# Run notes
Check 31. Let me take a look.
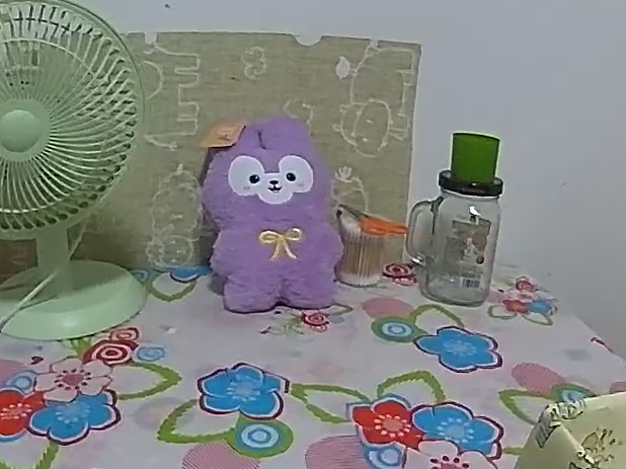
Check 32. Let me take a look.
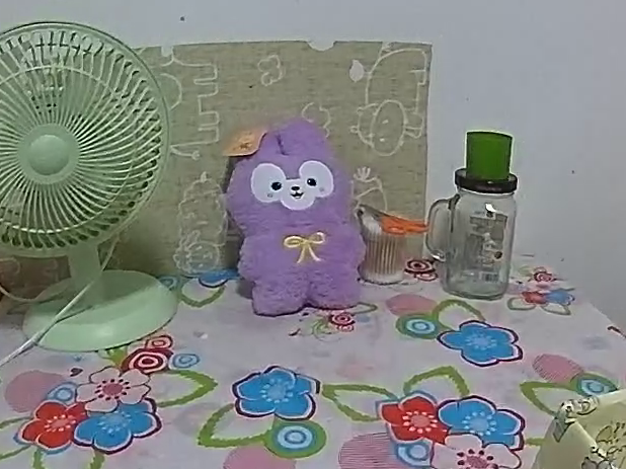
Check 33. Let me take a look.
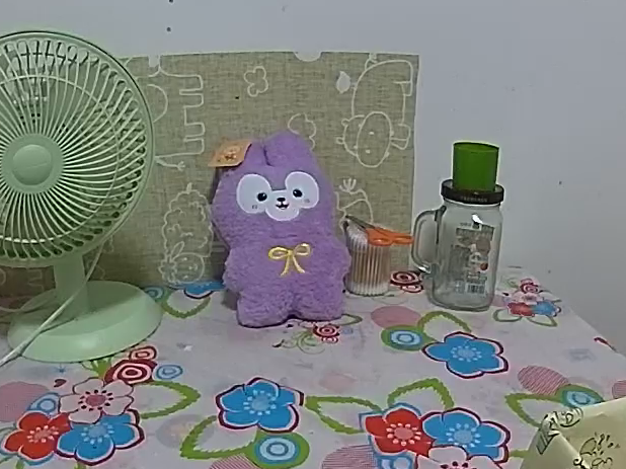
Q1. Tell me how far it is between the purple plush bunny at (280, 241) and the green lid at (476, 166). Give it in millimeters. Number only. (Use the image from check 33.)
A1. 227

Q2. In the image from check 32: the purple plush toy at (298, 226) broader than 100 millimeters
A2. Yes.

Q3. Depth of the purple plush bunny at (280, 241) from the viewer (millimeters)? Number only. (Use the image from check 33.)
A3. 649

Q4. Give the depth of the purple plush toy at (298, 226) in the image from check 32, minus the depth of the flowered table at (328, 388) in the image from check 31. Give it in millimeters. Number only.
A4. 134

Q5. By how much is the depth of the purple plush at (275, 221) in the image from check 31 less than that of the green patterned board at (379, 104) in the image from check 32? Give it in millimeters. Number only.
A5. 95

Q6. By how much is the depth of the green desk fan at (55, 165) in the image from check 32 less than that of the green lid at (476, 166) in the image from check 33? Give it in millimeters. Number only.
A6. 155

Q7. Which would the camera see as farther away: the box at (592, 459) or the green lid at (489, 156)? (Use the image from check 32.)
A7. green lid

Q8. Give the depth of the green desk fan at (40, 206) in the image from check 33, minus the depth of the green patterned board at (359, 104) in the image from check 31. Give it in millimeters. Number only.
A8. -217

